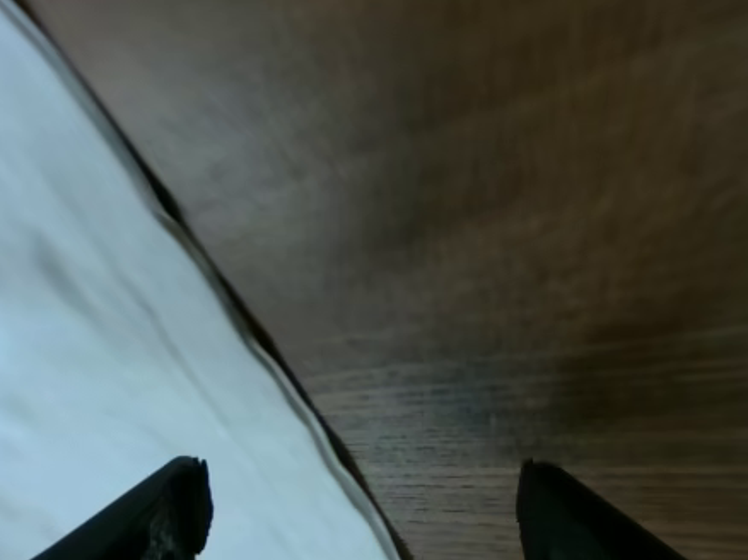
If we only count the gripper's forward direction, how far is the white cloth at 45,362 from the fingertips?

Still 6.0 cm.

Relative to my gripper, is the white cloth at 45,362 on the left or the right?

Pretty sure it's left.

